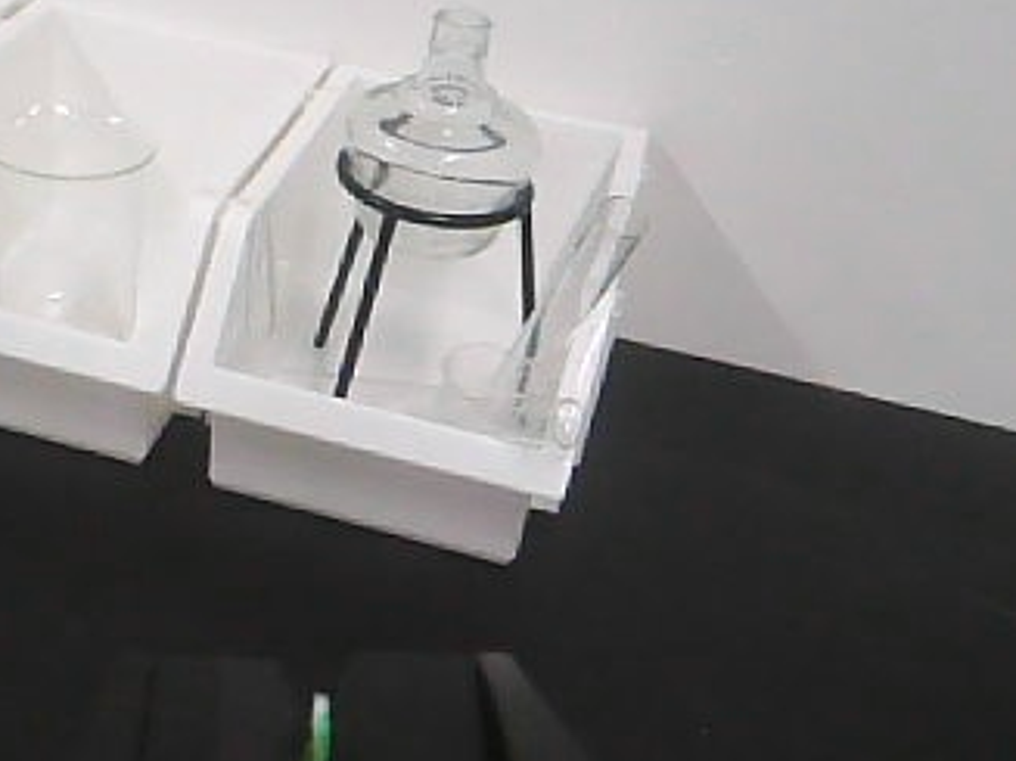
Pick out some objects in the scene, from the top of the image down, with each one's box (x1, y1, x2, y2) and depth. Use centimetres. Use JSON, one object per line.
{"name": "glass flask", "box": [348, 6, 541, 258], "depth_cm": 59.2}
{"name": "white plastic bin", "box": [177, 71, 646, 562], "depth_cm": 57.6}

